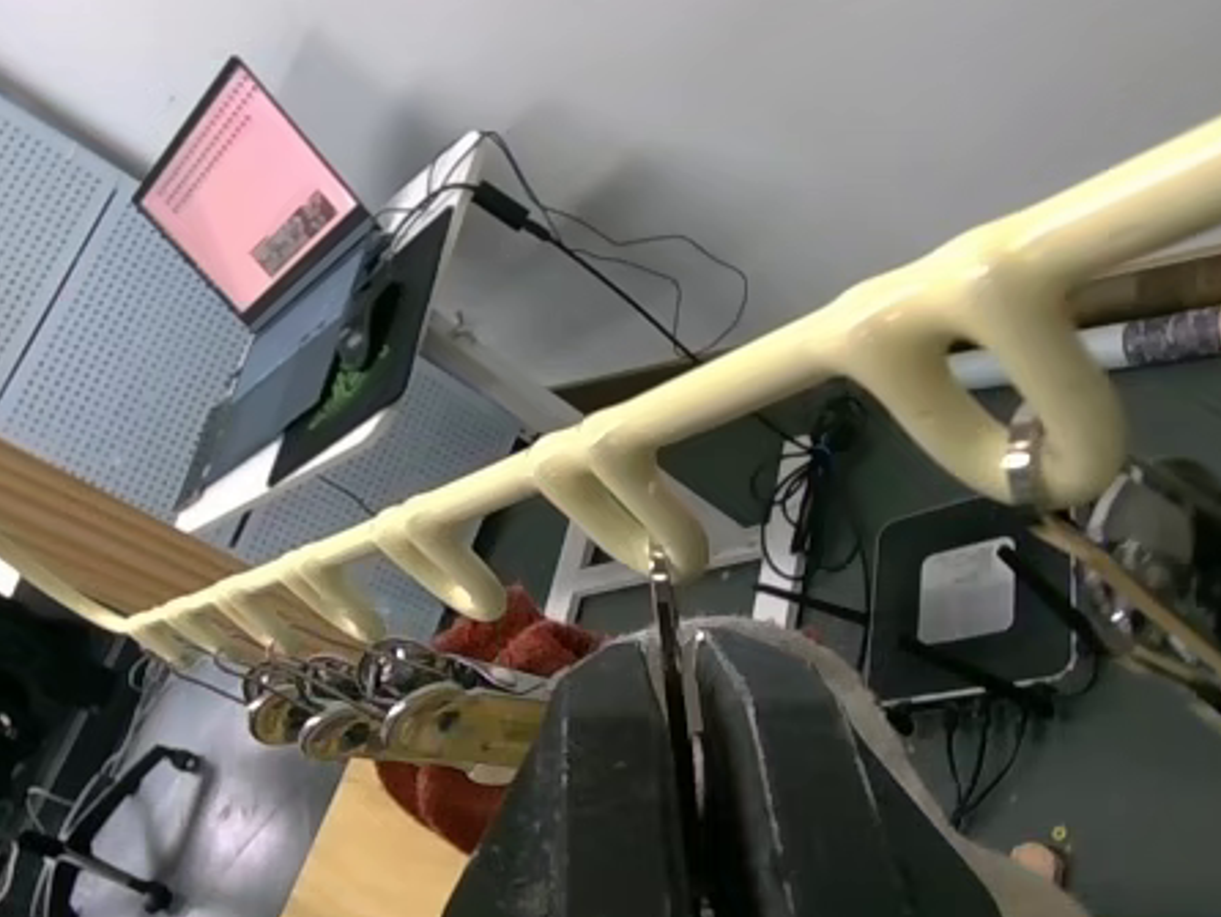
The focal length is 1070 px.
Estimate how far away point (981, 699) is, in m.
1.113
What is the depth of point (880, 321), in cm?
8.2
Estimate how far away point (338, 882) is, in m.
0.660
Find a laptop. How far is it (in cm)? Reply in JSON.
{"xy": [245, 195], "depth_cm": 130.8}
